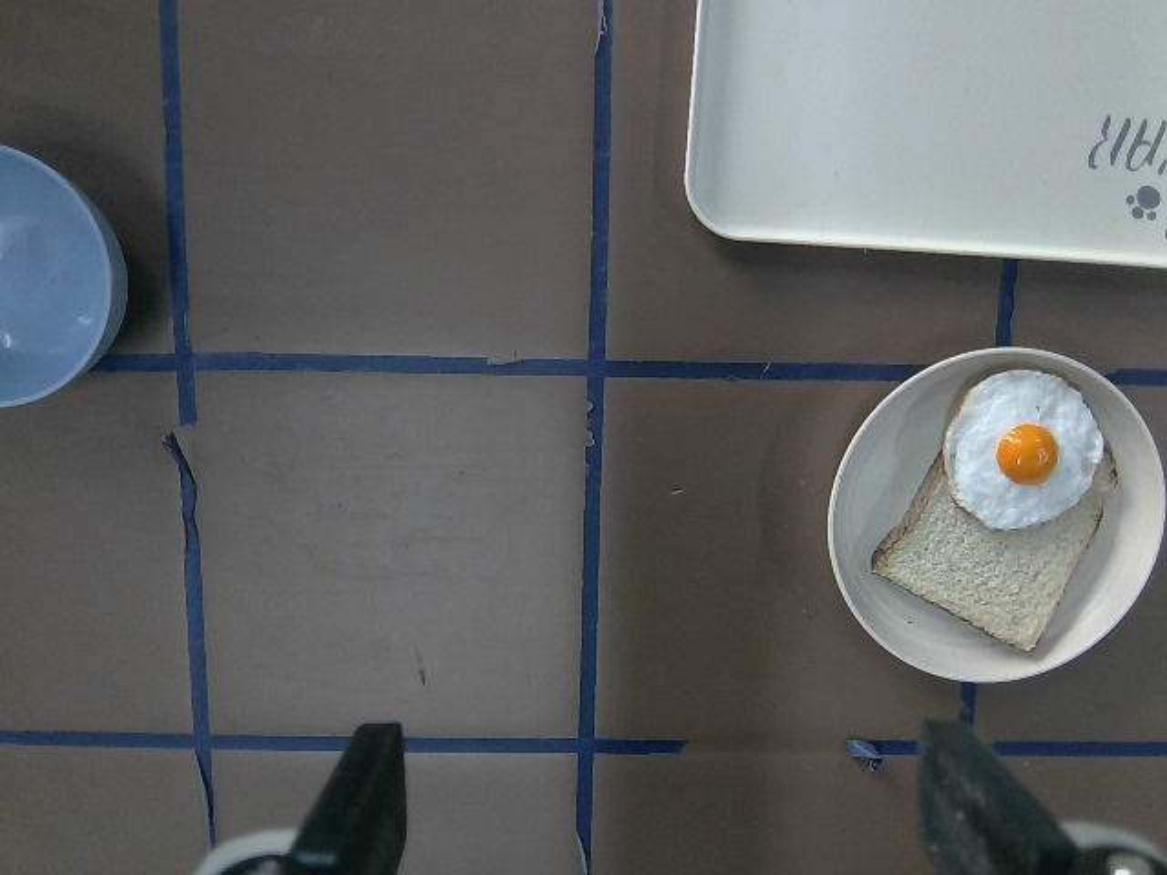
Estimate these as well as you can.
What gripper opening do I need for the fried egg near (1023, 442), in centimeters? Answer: About 8.8 centimeters.
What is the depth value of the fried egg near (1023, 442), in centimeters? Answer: 47.5 centimeters.
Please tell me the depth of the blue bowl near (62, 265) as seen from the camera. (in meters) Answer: 0.475 meters, roughly.
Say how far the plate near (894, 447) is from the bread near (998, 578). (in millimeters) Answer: ~99 millimeters
